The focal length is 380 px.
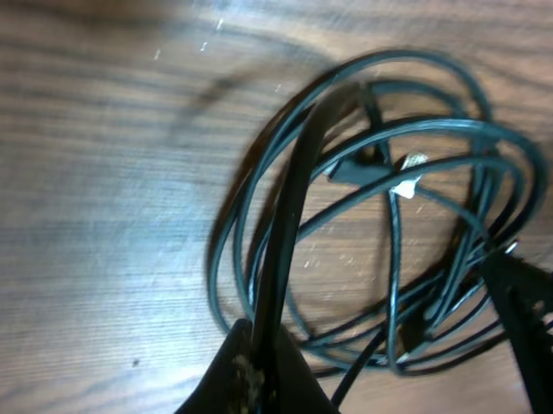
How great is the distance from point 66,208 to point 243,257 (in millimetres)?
69

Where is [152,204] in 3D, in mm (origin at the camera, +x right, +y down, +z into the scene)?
(-44, -1, 131)

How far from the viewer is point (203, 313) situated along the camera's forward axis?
0.558 feet

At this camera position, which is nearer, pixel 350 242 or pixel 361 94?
pixel 361 94

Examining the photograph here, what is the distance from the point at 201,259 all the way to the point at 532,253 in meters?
0.191

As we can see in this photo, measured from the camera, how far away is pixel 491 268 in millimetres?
167

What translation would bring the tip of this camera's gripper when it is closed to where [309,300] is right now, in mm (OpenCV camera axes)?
(20, 13, 91)

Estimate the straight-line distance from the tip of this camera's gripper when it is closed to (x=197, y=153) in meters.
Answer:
0.064

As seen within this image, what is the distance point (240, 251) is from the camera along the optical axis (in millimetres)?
148

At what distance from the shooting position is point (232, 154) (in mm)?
129

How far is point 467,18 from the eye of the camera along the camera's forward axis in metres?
0.125

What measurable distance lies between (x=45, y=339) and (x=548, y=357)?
0.673 ft

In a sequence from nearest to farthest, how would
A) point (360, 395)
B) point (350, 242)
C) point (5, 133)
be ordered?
point (5, 133) → point (350, 242) → point (360, 395)

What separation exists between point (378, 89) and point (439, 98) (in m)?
0.027

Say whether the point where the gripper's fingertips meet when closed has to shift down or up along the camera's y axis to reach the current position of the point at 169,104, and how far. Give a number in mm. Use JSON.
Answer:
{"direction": "up", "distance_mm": 65}

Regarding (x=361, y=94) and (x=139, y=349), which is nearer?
(x=361, y=94)

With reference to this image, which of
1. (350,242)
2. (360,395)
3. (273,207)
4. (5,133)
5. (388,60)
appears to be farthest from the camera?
(360,395)

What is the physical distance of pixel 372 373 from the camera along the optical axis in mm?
247

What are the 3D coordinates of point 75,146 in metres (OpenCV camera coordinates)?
(-0.061, -0.018, 0.112)

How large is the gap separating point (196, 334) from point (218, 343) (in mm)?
15

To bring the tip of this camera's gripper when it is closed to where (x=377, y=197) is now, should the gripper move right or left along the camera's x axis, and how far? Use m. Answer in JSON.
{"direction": "right", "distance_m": 0.046}

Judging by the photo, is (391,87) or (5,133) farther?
(391,87)

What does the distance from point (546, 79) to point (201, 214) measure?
0.145 m

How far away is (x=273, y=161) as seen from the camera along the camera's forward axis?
0.442 ft

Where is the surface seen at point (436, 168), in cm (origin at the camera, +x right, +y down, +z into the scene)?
(6.4, -1.5, 15.1)

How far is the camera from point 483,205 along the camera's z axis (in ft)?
0.577

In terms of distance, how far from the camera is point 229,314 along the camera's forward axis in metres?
0.176
